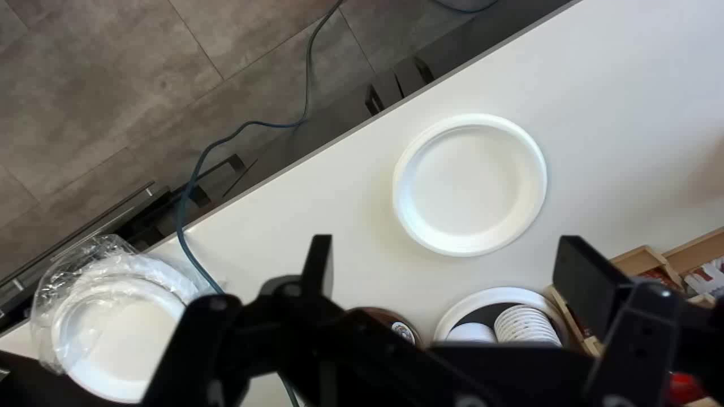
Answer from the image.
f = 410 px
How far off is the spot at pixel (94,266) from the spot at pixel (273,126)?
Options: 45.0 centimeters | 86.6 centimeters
86.6 centimeters

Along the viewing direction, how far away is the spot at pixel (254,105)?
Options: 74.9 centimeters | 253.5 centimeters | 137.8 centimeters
137.8 centimeters

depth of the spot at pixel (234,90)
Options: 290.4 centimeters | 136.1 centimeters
136.1 centimeters

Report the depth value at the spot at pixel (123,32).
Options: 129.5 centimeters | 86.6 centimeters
129.5 centimeters

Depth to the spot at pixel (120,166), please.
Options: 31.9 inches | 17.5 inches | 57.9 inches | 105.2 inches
57.9 inches

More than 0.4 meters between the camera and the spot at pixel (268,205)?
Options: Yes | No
Yes

